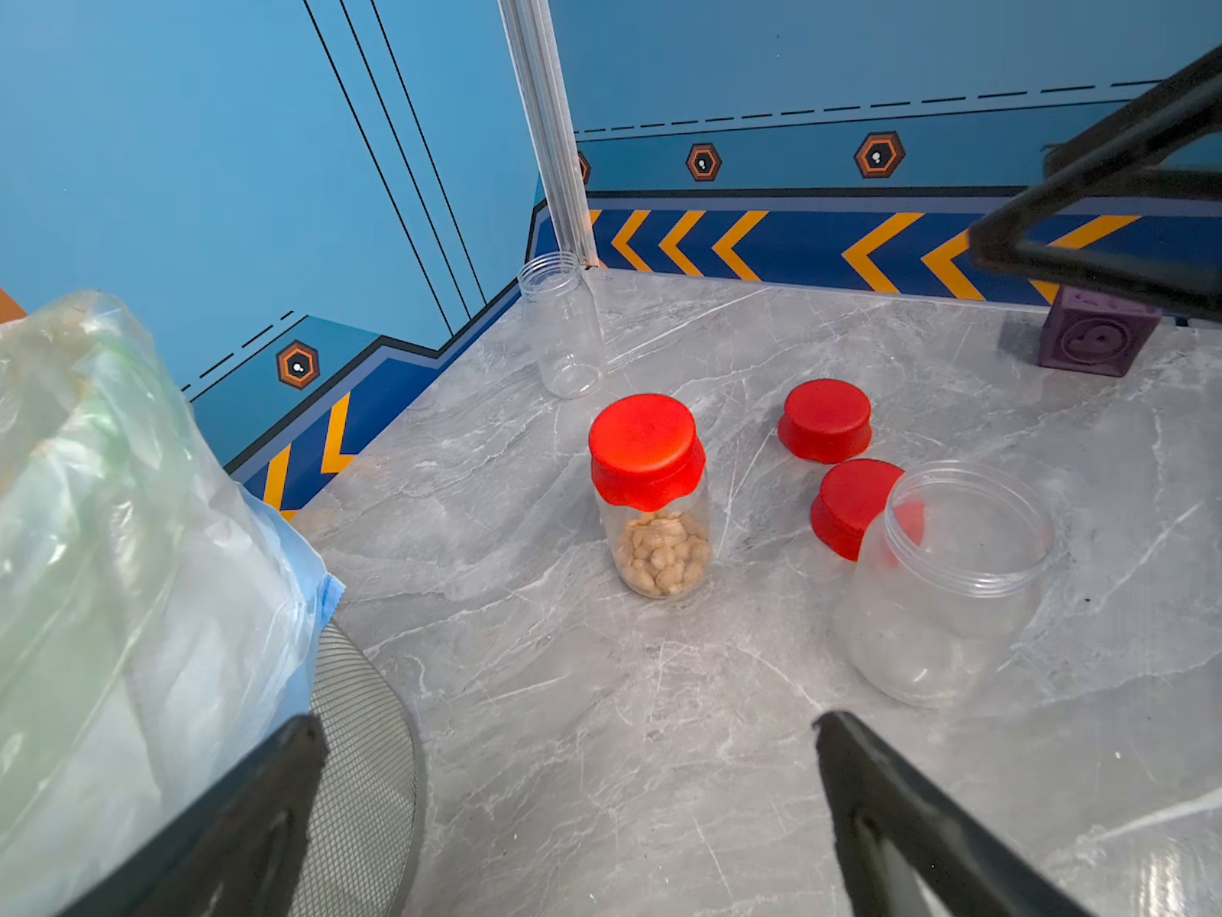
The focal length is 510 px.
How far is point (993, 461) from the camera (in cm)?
39.2
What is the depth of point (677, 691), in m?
0.334
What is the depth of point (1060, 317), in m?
0.411
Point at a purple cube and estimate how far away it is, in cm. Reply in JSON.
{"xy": [1096, 329], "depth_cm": 40.3}
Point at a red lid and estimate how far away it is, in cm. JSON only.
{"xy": [648, 456], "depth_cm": 29.3}
